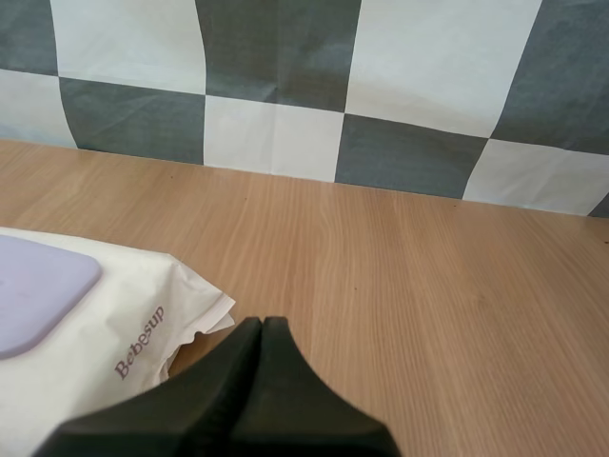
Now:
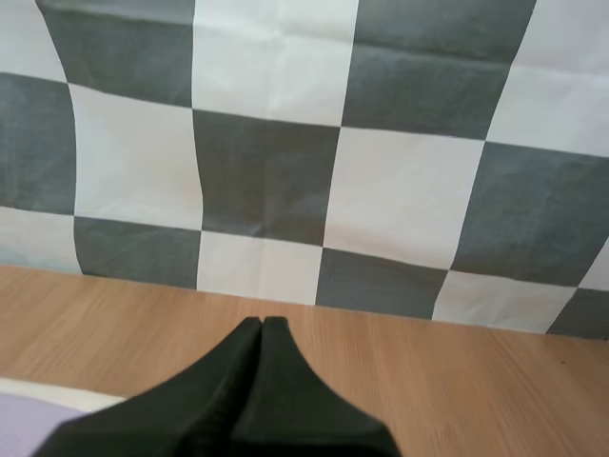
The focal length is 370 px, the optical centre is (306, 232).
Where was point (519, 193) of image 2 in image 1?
[591, 33]
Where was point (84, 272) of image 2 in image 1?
[79, 146]
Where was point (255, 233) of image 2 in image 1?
[267, 97]
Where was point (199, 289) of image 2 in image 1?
[206, 165]
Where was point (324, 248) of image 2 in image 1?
[346, 115]
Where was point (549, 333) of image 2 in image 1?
[591, 216]
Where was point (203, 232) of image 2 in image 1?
[207, 97]
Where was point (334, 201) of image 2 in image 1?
[359, 51]
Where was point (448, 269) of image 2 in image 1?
[488, 138]
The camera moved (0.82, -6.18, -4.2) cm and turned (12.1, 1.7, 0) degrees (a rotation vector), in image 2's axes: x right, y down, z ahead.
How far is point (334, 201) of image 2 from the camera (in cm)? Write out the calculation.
In image 1: (359, 51)
Lens distortion: small
Without the rotation = (359, 51) rotated by (-12.1, -1.7, 0) degrees = (344, 140)
Disparity in y = 140 - 201 = -61 px
Pixels from centre = 140 - 232 = -92 px
Depth = (focal length · move down - pixels from centre · move ahead) / disparity = (370 · (-6.18) - (-92) · (-4.2)) / (-61) = (-2286.6 - 386.4) / (-61) = -2673 / (-61) = 43.8 cm
